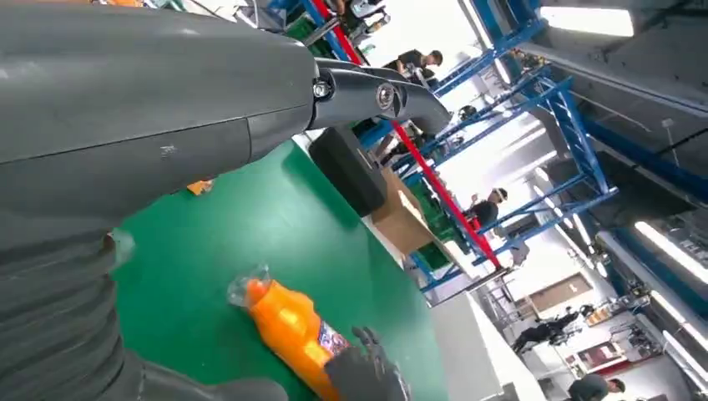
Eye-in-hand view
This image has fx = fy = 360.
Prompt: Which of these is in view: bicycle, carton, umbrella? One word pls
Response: Carton

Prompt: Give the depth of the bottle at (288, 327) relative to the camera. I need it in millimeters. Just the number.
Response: 410

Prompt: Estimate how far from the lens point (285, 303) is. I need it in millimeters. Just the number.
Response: 420

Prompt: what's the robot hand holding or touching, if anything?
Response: The dark robot hand is touching an orange bottle with a label.

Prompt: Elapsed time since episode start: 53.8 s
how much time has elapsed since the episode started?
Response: 53.8 s

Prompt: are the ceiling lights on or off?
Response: The ceiling lights are on.

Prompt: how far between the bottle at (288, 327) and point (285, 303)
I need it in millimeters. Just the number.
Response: 27

